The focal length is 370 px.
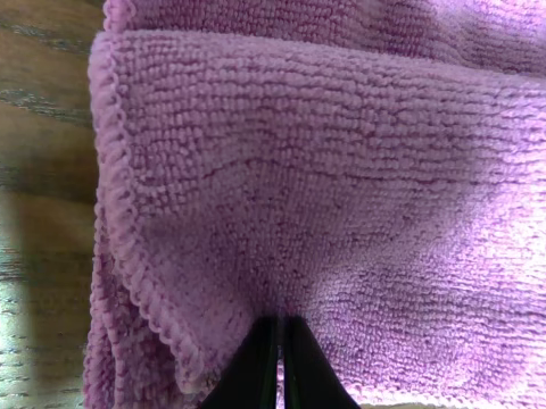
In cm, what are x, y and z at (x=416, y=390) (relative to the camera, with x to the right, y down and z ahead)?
(4.4, 5.7, 11.1)

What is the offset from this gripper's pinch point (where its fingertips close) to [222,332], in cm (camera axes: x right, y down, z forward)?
(-1.2, -0.3, -0.6)

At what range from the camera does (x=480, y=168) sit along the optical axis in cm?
9.3

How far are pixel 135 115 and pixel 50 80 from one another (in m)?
0.02

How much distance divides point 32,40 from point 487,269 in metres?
0.12

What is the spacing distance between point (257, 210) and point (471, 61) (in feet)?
0.24

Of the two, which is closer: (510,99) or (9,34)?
(9,34)

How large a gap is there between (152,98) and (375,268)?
70 millimetres

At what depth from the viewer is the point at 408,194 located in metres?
0.09

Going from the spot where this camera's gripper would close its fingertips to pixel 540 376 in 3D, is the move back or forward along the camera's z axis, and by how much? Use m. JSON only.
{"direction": "forward", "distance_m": 0.022}

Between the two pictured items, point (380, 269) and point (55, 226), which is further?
point (380, 269)

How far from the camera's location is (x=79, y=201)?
7.7 centimetres

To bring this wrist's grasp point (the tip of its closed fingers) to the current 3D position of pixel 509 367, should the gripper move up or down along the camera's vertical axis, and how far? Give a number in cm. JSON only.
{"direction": "down", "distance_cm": 1.8}

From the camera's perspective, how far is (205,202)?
0.09 m

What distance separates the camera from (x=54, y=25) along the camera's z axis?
0.07m

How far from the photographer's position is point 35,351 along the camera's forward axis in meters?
0.08

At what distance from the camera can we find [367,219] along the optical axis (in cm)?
9.4

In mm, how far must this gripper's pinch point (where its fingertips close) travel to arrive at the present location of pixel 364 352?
29

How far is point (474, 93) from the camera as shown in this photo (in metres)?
0.09

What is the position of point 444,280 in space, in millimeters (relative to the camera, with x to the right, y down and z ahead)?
(49, 22, 105)

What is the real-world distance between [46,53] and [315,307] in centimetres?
8.4

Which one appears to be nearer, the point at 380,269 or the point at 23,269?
the point at 23,269

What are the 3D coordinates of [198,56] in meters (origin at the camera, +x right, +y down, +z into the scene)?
(-0.015, -0.030, 0.075)

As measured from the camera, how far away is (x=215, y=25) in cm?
8.1
